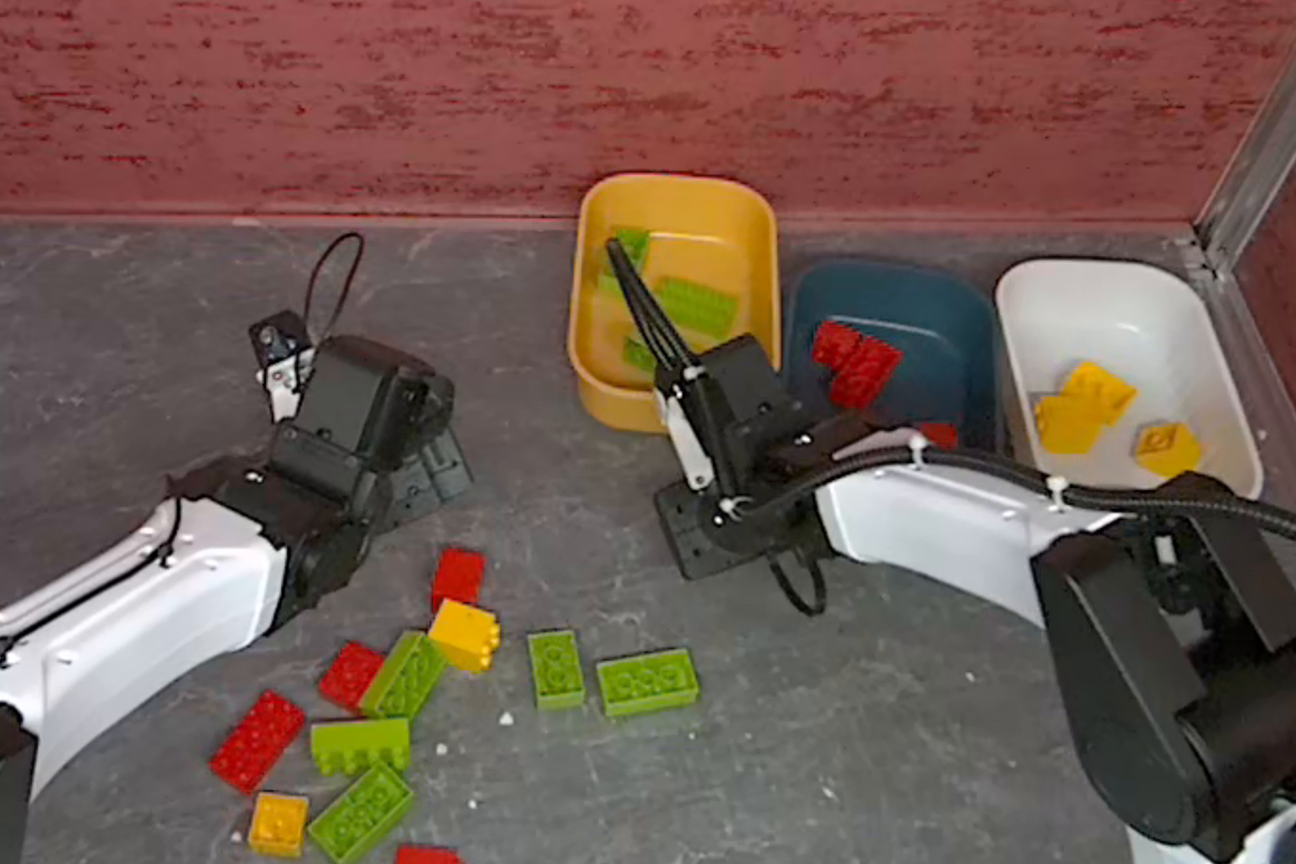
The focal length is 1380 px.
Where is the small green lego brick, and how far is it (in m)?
(557, 665), 0.947 m
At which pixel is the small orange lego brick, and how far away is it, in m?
(278, 826), 0.883 m
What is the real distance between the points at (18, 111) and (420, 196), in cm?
35.5
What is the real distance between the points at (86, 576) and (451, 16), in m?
0.650
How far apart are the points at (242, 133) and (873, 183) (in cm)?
56.1
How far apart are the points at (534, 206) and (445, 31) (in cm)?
21.7
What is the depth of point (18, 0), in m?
1.095
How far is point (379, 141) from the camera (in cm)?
120.1
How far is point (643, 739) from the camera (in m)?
0.932
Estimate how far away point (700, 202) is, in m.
1.196
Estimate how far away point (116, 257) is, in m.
1.219
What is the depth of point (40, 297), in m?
1.194
